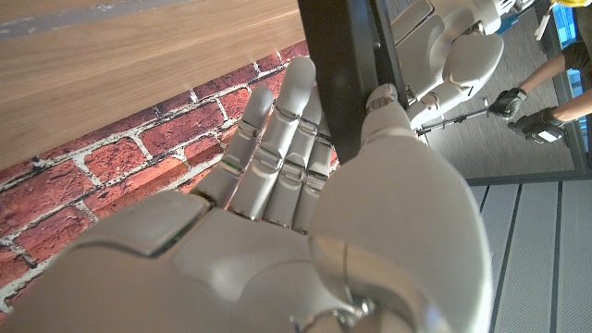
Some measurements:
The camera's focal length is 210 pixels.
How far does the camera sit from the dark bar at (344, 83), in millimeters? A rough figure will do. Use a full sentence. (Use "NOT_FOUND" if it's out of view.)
The dark bar at (344, 83) is at a depth of 107 mm.
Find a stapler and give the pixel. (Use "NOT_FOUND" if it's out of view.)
NOT_FOUND
